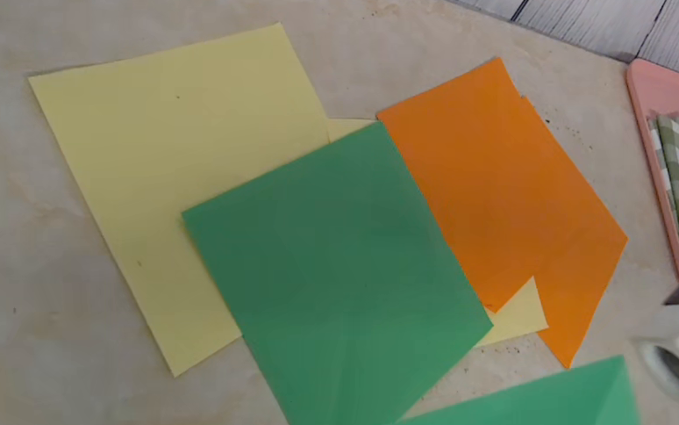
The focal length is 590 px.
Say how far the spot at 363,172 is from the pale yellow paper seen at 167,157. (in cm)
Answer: 15.2 centimetres
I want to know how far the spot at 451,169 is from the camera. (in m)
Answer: 0.521 metres
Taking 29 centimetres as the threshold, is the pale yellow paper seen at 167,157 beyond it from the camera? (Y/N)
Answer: Y
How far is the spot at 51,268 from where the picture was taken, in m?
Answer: 0.347 metres
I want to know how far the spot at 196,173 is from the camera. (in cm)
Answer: 40.4 centimetres
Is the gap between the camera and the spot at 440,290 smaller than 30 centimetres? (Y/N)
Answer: N
